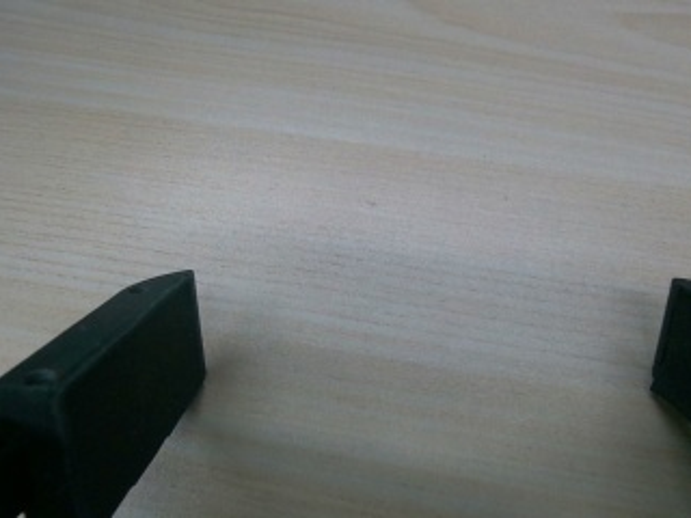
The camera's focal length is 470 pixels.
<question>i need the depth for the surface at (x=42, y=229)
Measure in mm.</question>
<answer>102 millimeters</answer>
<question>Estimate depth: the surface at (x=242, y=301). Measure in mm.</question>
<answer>92 millimeters</answer>
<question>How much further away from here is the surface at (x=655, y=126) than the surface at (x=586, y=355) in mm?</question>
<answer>25 millimeters</answer>
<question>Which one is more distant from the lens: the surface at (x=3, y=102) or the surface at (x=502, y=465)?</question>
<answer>The surface at (x=3, y=102)</answer>
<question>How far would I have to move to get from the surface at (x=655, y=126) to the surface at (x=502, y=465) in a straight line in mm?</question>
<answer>88 millimeters</answer>
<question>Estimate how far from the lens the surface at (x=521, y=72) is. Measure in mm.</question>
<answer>118 millimeters</answer>
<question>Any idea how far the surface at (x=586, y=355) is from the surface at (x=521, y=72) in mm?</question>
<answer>75 millimeters</answer>
